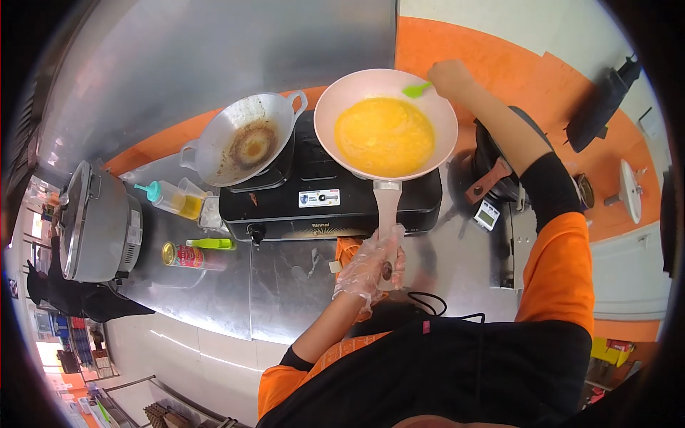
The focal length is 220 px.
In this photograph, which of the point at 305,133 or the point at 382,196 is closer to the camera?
the point at 382,196

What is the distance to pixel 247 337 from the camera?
0.563m

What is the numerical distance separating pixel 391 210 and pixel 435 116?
0.268m

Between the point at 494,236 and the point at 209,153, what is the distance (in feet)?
2.935

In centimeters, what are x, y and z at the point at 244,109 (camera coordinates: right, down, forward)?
(-27.8, -31.8, 52.2)

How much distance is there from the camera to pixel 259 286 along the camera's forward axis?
58.8 cm

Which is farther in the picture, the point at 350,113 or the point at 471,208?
the point at 471,208

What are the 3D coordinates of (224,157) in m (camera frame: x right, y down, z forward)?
(-0.322, -0.174, 0.523)

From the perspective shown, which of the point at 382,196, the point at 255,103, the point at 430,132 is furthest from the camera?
the point at 255,103

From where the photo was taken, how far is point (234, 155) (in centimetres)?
53.8

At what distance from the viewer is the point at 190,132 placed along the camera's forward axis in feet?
2.717

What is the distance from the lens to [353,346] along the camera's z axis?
296 mm

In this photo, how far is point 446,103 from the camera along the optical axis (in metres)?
0.403

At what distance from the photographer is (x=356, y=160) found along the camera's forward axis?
18.37 inches

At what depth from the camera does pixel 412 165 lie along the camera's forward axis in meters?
0.453

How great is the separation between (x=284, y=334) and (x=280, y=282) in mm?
151

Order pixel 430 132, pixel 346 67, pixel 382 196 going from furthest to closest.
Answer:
1. pixel 346 67
2. pixel 430 132
3. pixel 382 196

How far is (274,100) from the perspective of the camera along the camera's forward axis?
0.494m

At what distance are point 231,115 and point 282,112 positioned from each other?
0.542 ft

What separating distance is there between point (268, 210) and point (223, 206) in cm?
15.0

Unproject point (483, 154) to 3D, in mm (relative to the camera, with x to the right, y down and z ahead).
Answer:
(371, -176, 474)

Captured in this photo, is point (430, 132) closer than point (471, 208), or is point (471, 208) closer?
point (430, 132)

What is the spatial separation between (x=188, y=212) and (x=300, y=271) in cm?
48.5
